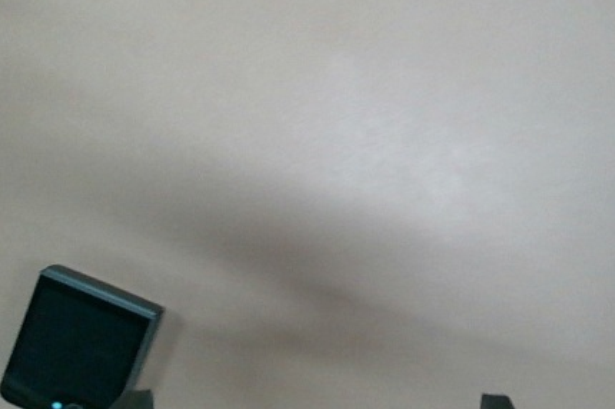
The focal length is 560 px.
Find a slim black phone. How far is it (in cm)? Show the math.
Location: (86, 335)
Edges: (22, 329), (138, 375)
Size in the image = sqrt((138 - 22)^2 + (375 - 329)^2) = 125 px
Actual size ≈ 7.4 cm
Distance from the camera = focal length * actual size / size in the image = 560 * 7.4 / 125 = 33.2 cm
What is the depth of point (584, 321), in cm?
33.4
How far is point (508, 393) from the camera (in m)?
0.34
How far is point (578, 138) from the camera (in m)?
0.33
